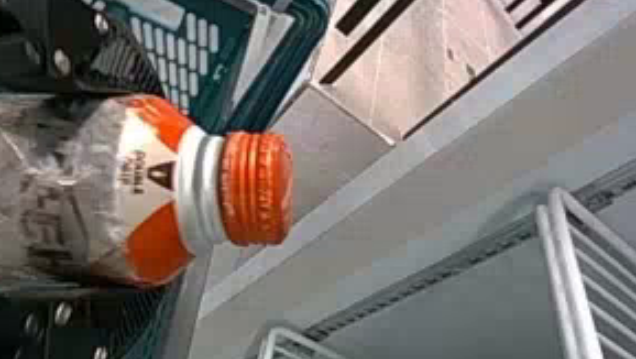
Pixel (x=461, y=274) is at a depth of 366 millimeters.
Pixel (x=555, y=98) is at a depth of 251 millimeters.
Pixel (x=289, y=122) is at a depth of 1221 millimeters.
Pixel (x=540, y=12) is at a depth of 3046 millimeters.
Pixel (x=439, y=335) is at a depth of 439 millimeters.
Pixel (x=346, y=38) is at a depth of 1368 millimeters.
